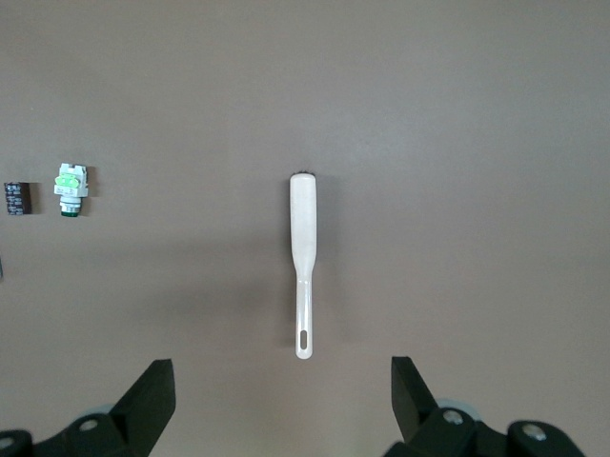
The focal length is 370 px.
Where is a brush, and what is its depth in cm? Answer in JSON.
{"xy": [303, 271], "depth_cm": 57.8}
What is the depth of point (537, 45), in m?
0.568
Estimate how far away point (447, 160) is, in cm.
59.2
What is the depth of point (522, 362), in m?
0.636
